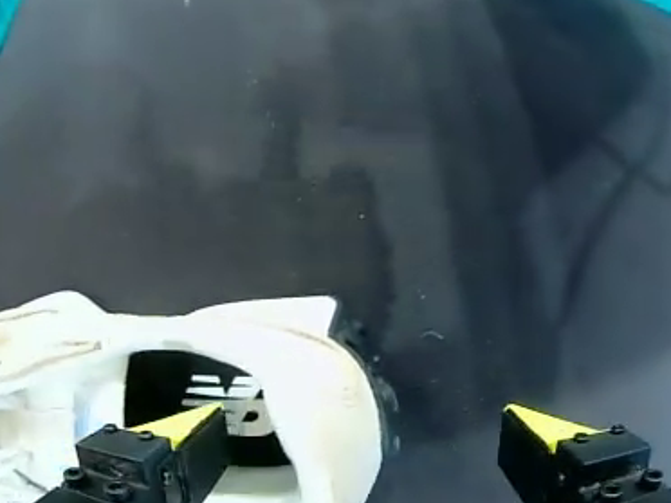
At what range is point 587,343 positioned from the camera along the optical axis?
0.20 metres

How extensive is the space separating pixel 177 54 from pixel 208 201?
0.10 metres

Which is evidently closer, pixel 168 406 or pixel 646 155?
pixel 168 406

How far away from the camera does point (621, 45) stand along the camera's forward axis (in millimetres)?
227

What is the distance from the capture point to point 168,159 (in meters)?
0.20

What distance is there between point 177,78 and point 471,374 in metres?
0.25

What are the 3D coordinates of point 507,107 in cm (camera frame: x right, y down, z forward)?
(10.8, -9.4, 21.2)

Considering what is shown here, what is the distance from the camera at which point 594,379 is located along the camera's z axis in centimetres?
19.7

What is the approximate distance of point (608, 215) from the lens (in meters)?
0.21

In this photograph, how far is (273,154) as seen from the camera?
0.20 metres

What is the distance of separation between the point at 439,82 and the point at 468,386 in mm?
182

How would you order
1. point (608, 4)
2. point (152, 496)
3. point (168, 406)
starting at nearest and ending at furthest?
point (152, 496)
point (168, 406)
point (608, 4)

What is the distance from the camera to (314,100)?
0.21 metres

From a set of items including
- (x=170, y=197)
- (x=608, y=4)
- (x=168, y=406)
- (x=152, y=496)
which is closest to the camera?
(x=152, y=496)

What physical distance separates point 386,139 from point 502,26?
0.443 ft

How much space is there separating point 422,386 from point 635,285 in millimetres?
172

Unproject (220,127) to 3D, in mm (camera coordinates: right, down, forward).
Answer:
(-66, -71, 202)

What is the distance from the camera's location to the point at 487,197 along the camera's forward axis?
205 millimetres

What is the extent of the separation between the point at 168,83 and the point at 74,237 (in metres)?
0.11

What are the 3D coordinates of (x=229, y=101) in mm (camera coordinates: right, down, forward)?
(-62, -88, 204)

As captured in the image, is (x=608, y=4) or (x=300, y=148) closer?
(x=300, y=148)

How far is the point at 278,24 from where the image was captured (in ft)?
0.69

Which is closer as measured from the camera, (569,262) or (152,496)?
(152,496)
